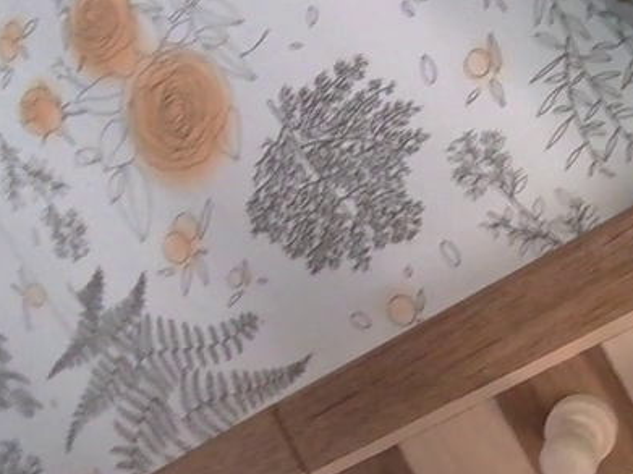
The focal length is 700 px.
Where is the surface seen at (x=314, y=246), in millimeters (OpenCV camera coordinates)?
(0, 3, 216)

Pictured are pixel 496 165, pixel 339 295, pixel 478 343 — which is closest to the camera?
pixel 478 343

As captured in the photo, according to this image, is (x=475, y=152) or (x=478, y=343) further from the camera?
(x=475, y=152)

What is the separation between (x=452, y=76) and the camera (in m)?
0.19

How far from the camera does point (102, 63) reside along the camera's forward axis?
0.823 feet

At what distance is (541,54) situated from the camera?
0.18 meters

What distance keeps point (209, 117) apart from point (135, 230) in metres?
0.05

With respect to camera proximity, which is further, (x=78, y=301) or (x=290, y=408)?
(x=78, y=301)

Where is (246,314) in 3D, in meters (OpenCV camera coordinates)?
(-0.021, 0.025, 0.230)

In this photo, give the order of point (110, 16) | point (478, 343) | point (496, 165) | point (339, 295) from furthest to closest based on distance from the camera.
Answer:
point (110, 16) → point (339, 295) → point (496, 165) → point (478, 343)

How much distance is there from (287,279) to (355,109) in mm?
56

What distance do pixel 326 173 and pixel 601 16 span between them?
8.8cm

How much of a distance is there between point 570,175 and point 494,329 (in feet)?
0.15

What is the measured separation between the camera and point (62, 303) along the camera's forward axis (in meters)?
0.27

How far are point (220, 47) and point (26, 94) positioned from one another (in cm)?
8.3

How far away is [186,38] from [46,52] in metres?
0.06

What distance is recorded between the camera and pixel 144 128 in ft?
0.80

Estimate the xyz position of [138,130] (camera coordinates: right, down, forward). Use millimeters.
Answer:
(-57, -34, 245)

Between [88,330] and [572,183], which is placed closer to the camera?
[572,183]

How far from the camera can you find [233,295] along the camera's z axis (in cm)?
23.2

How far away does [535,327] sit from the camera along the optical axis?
159mm

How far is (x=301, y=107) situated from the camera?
21.5cm

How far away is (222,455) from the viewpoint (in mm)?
207
